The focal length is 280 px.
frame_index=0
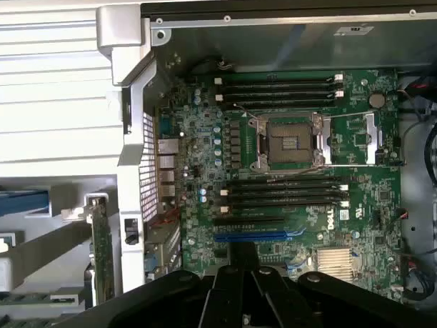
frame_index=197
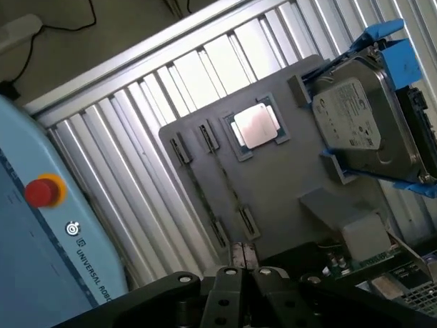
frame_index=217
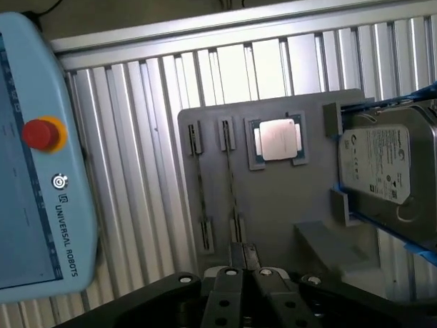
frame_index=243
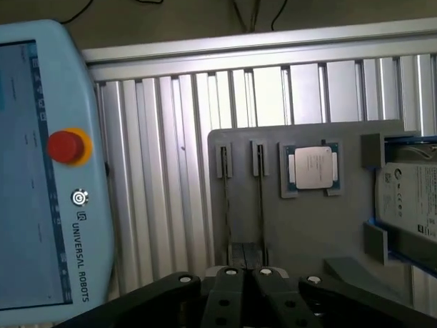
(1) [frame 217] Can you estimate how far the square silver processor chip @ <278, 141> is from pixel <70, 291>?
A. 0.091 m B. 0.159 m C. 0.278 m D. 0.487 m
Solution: C
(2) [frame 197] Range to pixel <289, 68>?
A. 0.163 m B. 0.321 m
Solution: B
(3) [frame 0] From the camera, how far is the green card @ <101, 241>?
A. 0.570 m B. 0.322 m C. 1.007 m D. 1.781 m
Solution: B
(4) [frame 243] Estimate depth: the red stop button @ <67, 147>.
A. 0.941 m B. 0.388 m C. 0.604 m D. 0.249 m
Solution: D
